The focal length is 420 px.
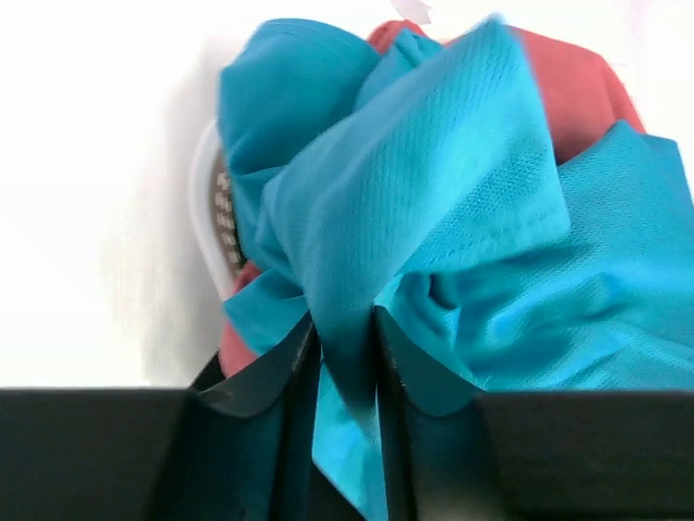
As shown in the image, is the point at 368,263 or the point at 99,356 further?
the point at 99,356

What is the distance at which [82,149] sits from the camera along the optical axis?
288 millimetres

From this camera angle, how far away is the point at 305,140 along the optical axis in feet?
0.603

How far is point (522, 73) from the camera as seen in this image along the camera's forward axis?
106 mm

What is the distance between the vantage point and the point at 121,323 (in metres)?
0.294

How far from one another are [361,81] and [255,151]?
0.060m

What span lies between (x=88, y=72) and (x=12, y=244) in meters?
0.127

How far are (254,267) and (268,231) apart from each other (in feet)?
0.155

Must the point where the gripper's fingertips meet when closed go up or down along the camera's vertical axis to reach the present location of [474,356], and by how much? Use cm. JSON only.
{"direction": "down", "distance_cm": 2.0}

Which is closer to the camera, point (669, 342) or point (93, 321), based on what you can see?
point (669, 342)

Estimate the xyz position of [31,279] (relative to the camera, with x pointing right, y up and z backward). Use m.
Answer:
(-0.215, -0.010, -0.282)

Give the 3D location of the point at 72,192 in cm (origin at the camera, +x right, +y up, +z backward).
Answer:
(-19.0, 4.9, -28.7)

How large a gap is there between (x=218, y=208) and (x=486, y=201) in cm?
14.7

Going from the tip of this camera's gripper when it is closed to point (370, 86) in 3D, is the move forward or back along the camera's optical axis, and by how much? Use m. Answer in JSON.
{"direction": "forward", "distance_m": 0.030}

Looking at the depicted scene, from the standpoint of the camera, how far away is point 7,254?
279mm

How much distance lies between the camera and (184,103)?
0.986ft

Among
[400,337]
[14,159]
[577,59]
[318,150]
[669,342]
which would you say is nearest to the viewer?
[400,337]

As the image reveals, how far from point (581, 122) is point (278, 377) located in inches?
6.88

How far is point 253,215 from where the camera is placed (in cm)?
17.8

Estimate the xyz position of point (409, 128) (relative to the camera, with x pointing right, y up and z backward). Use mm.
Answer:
(14, 33, -104)

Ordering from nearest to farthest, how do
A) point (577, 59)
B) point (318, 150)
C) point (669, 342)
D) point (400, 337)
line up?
point (400, 337) → point (318, 150) → point (669, 342) → point (577, 59)

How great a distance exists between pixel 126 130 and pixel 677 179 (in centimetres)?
32.0

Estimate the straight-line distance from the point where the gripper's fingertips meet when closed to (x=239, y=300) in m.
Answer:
0.055

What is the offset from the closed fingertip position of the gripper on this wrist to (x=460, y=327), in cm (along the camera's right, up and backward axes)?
(4.7, -0.8, -2.5)

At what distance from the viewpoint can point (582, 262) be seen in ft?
0.523

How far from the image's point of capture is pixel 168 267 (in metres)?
0.300

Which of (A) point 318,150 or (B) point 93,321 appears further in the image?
(B) point 93,321
